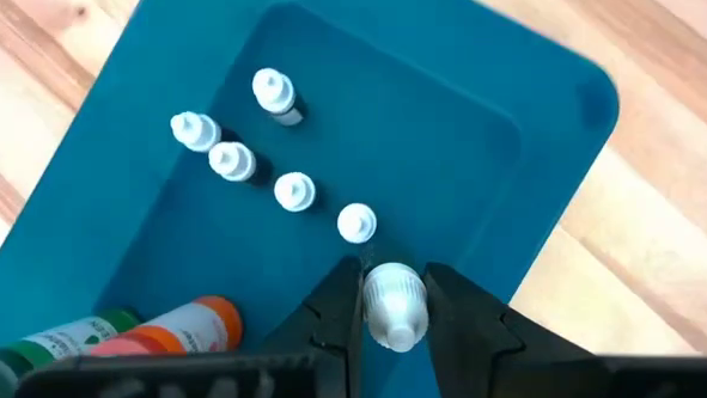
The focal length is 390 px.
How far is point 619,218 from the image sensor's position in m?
0.198

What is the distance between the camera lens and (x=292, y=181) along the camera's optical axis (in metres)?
0.171

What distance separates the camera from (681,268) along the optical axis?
194 mm

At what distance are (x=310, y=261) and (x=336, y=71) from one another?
10.5 centimetres

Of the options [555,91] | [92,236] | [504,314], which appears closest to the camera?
[504,314]

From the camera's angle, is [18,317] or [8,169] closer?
[18,317]

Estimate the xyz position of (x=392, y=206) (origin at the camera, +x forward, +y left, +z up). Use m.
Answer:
(0.209, -0.021, -0.004)

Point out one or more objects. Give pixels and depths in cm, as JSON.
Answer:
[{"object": "taller bottles", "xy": [156, 329], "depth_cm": 15.8}, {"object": "small white-capped bottle", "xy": [394, 304], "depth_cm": 8.8}]

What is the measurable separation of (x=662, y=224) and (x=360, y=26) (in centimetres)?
19.0

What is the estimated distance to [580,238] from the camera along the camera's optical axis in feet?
0.654

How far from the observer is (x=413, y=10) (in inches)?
6.81

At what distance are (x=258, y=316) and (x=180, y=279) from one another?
0.050 m

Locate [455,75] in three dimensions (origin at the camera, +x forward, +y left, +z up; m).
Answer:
(0.203, -0.053, 0.065)

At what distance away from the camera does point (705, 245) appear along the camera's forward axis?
193 mm

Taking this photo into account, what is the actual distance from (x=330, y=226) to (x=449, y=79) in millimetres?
101

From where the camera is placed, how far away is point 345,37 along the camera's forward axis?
215 millimetres

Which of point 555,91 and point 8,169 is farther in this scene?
point 8,169

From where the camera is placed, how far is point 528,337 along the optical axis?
62 millimetres
